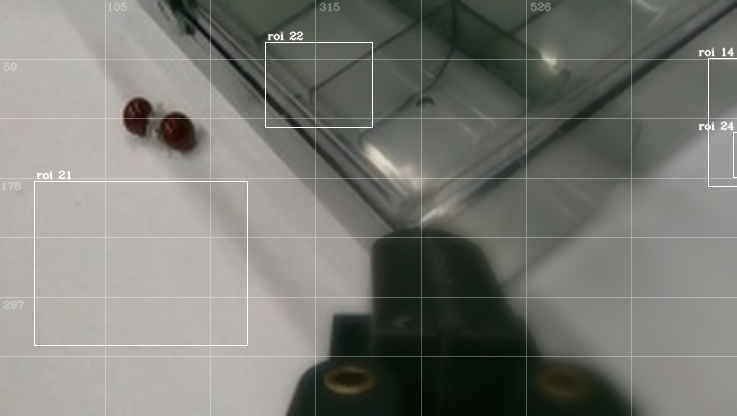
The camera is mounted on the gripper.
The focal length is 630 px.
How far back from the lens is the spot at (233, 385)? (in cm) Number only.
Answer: 14
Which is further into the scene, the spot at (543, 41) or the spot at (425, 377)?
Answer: spot at (543, 41)
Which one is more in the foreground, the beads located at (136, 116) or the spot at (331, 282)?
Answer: spot at (331, 282)
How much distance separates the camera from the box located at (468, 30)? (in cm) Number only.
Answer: 19
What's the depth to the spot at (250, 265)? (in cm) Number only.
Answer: 16
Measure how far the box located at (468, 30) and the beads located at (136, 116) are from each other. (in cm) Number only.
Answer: 11
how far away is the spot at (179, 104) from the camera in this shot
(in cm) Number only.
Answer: 20
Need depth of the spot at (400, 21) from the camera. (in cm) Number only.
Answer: 20
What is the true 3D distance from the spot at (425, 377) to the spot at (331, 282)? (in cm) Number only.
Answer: 8
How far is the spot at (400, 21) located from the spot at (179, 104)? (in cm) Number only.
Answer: 8
